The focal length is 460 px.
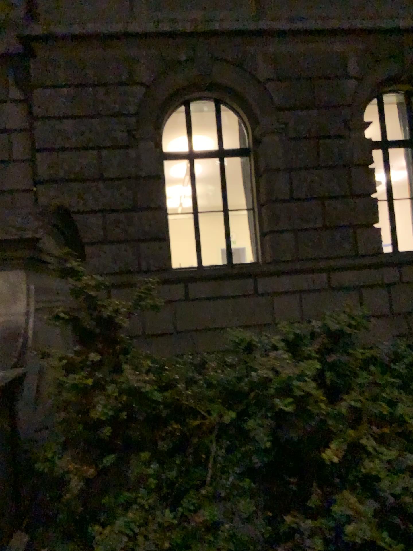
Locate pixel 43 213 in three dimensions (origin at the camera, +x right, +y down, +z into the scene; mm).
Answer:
(-1229, -426, 3480)

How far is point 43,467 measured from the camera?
80.1 inches

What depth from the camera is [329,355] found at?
163cm

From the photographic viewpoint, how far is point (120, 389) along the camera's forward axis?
1.76 metres

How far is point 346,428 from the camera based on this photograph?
144 centimetres

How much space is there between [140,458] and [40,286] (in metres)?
2.26

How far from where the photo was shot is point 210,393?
192cm

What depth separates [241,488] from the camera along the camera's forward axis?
1688 mm

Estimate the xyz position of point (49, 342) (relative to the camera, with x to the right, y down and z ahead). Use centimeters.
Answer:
(-132, 62, 389)

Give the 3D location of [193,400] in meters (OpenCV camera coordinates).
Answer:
(-0.05, 0.54, 1.91)

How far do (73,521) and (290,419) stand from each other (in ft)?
5.51

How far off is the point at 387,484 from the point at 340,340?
466mm

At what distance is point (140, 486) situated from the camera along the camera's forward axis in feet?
6.12

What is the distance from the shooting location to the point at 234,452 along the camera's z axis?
189 cm

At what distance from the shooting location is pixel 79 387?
5.70 feet
